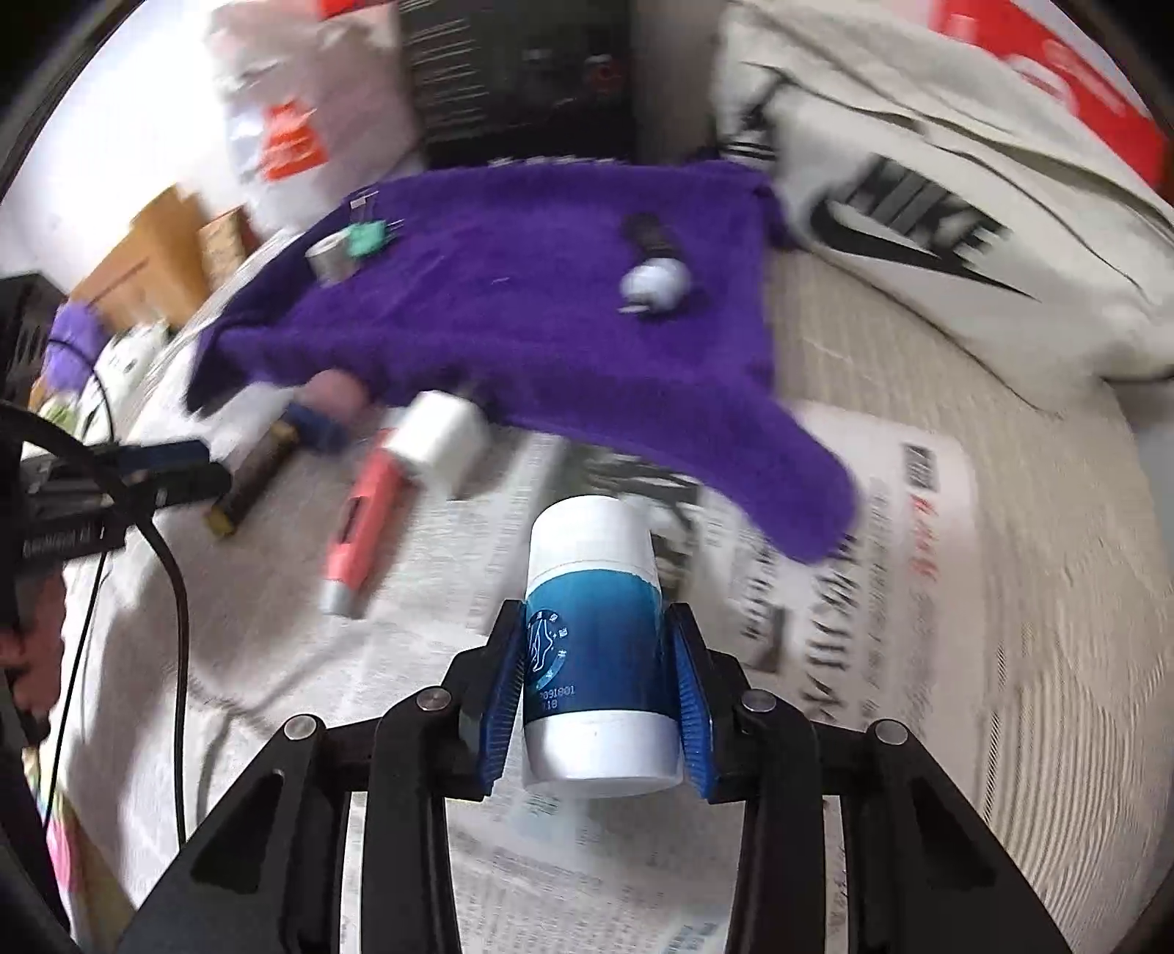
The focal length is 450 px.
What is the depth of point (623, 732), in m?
0.078
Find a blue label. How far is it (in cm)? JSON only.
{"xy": [594, 646], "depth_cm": 8.9}
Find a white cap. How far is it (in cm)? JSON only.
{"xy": [656, 275], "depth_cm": 18.9}
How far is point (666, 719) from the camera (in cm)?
8.4
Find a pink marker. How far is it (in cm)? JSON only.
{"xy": [364, 525], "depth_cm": 14.5}
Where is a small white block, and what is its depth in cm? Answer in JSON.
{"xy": [439, 439], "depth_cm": 14.8}
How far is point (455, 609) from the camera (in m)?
0.142
